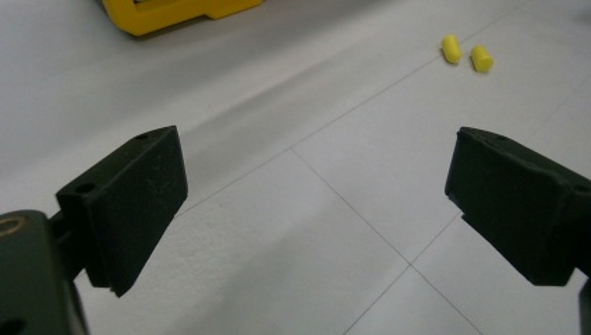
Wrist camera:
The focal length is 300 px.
Taking the surface at x=455, y=316 as the reference, the surface at x=453, y=127 is farther away by 69 millimetres.
As the crow flies, the surface at x=453, y=127 to the surface at x=431, y=271 is 105 millimetres.
Between the surface at x=420, y=46 and the surface at x=399, y=256, the one more in the foreground is the surface at x=399, y=256.
The scene depth at the surface at x=516, y=162 is 72 millimetres.
Between the surface at x=431, y=271 and the surface at x=318, y=50, the one that comes first in depth is the surface at x=431, y=271.
The Euclidean distance from the surface at x=399, y=256 to the surface at x=318, y=50 measures 173 millimetres.
Between the surface at x=420, y=46 and the surface at x=516, y=162, the distance is 221 millimetres.
